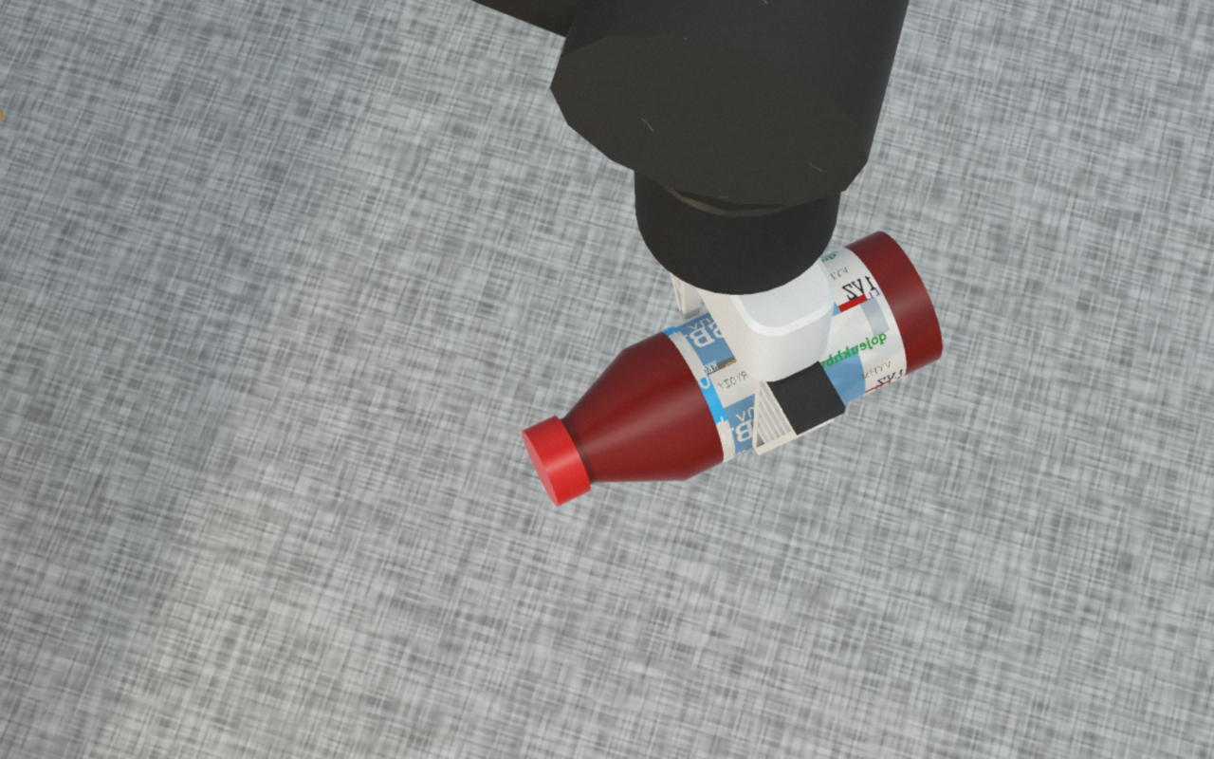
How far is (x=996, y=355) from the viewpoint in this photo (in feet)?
5.558

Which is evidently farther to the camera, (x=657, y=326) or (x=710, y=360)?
(x=657, y=326)

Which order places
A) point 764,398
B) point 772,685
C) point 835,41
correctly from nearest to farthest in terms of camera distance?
point 835,41
point 764,398
point 772,685

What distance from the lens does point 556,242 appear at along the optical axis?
1731mm

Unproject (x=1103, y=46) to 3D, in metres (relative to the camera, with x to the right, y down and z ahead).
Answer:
(0.395, -0.265, 1.790)

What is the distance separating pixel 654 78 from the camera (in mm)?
537

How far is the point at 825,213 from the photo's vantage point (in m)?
0.647

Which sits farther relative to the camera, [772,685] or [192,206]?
[192,206]

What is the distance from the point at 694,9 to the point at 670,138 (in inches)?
2.02

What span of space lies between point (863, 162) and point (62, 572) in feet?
3.932

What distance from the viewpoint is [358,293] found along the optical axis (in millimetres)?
1717

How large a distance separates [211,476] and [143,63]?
0.357m

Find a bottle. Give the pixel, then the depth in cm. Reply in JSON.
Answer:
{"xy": [708, 398], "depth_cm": 78.5}

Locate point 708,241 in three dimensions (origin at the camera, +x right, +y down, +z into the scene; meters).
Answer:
(0.029, -0.039, 0.640)

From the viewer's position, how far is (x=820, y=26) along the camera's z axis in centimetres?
52.4

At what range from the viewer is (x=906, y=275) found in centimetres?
79.8

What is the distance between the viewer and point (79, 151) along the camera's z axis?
176.3cm

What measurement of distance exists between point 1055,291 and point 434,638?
1.766 feet
